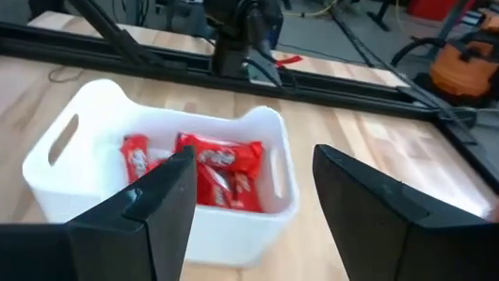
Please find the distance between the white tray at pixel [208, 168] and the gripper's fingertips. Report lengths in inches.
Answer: 7.7 inches.
